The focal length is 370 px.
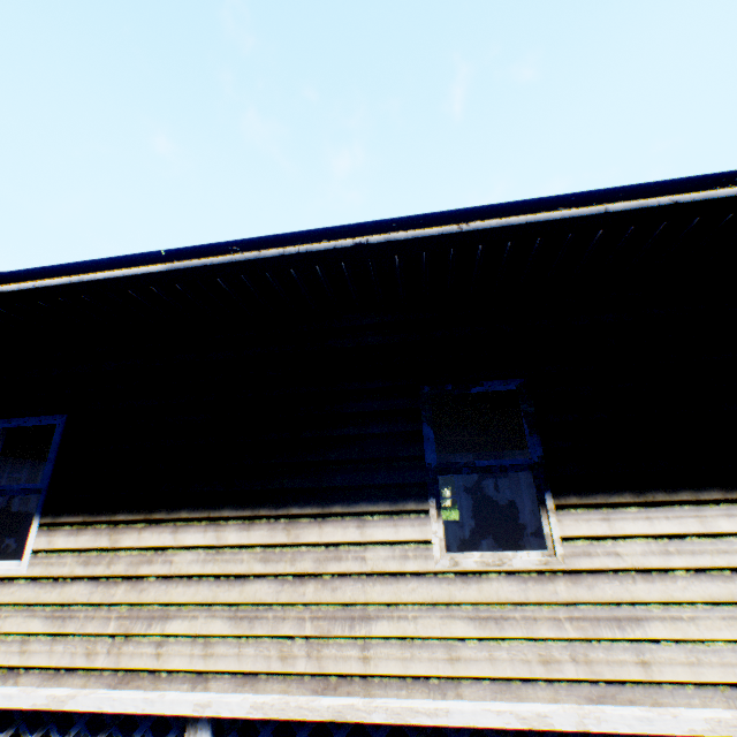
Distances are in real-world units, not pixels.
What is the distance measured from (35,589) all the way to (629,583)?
530 centimetres

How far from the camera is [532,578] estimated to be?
2.96 metres

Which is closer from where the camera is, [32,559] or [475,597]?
[475,597]

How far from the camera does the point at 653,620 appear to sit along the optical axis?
2756 millimetres

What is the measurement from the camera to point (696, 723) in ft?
8.04

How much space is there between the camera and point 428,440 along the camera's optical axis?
11.3ft

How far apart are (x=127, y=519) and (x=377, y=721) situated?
285 cm

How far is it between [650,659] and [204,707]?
3.40m

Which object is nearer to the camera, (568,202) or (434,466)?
(568,202)

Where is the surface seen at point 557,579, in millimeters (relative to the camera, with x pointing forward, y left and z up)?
(2934, -1508, -1682)

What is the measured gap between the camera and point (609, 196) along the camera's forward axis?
2.61 metres

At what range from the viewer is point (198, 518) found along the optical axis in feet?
11.6

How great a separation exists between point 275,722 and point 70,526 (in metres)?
2.69

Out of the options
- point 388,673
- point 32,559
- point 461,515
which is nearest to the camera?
point 388,673

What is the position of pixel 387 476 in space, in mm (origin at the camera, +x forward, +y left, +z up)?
(3414, -176, -998)

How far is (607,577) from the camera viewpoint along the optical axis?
2.89m

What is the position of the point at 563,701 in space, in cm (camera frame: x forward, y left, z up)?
(267, -142, -242)

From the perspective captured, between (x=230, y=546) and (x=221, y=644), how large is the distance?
0.75 m

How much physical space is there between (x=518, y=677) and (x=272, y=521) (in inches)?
90.9

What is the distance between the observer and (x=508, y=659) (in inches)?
110

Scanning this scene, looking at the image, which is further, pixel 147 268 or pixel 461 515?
pixel 461 515

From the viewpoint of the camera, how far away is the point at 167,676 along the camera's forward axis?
10.2 feet

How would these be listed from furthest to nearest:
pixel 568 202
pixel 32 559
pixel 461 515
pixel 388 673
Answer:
pixel 461 515 → pixel 32 559 → pixel 388 673 → pixel 568 202
